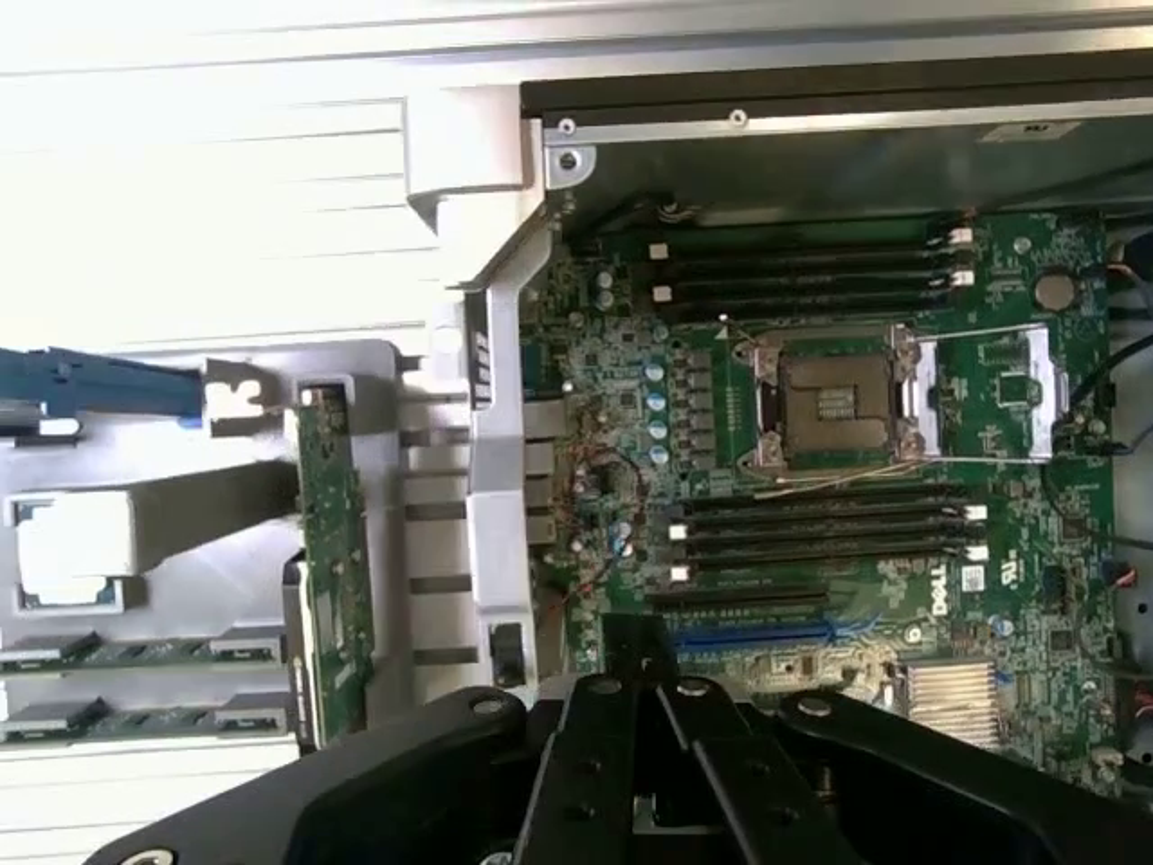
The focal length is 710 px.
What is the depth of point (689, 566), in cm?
35.3
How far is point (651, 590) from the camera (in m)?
0.364
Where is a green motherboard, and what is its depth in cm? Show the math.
Pixel: (750, 494)
Edges: (557, 516), (1112, 502)
Apparent span = sqrt((1112 - 557)^2 + (516 - 502)^2) = 555 px
Physical span ≈ 29.0 cm
Distance = focal length * physical span / apparent span = 710 * 29.0 / 555 = 37.1 cm
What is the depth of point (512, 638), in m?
0.213
